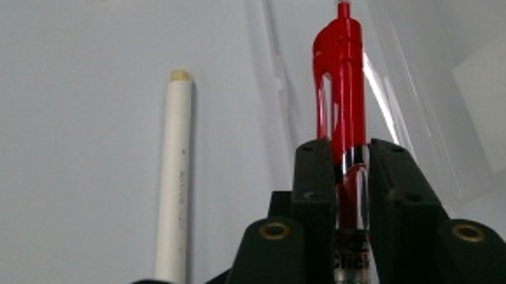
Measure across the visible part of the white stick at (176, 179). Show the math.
Real size ~ 1.3 cm
Opposite edges: (161, 179), (189, 179)
Size in pixels = 189 - 161 = 28 px
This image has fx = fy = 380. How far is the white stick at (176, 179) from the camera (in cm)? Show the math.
Depth = focal length * real size / size in pixels = 380 * 1.3 / 28 = 17.6 cm
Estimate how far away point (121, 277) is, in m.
0.173
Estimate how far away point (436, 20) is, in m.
0.247
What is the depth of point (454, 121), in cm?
21.7
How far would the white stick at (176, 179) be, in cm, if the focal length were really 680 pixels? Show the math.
Depth = focal length * real size / size in pixels = 680 * 1.3 / 28 = 31.6 cm
